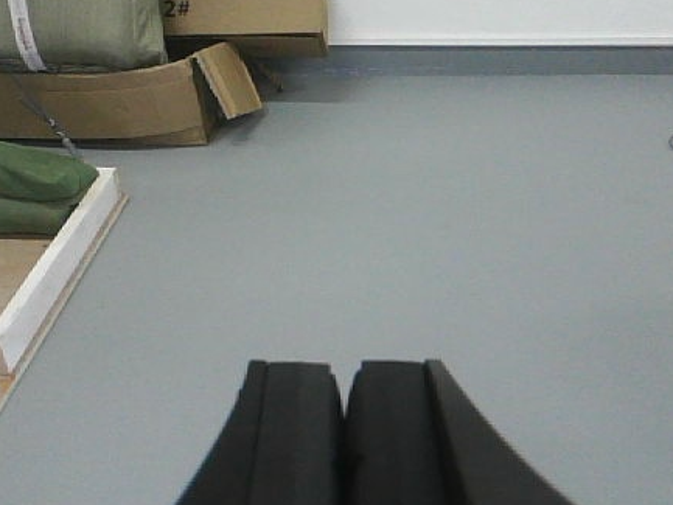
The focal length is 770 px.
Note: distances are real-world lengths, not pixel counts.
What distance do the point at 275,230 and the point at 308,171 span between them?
0.30 m

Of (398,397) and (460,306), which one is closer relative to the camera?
(398,397)

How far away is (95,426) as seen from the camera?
4.416 feet

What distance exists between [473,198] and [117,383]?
0.98m

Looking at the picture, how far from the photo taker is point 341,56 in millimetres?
2620

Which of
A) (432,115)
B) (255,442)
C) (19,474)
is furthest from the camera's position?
(432,115)

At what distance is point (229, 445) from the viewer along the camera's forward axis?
113 mm

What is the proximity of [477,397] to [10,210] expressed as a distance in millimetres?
1131

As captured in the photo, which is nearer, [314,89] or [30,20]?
[30,20]

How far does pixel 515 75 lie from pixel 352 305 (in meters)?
1.36

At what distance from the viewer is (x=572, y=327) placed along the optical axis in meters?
1.53

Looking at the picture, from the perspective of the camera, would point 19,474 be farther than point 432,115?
No

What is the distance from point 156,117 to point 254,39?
395 millimetres

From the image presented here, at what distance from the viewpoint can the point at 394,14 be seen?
2539 millimetres

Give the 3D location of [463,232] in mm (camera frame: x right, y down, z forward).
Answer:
(300, -48, 1814)

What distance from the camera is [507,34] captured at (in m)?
2.54

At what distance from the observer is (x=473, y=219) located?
185.7 cm

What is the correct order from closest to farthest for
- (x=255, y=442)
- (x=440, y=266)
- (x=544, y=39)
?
(x=255, y=442) → (x=440, y=266) → (x=544, y=39)

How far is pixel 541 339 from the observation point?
1.50 metres

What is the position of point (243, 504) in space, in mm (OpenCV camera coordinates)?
(-12, 32, 101)

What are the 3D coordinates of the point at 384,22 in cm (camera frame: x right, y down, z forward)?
(16.1, -77.3, 255.7)

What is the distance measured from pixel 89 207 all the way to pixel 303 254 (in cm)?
50.4

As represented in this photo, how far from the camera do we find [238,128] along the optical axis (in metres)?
2.33
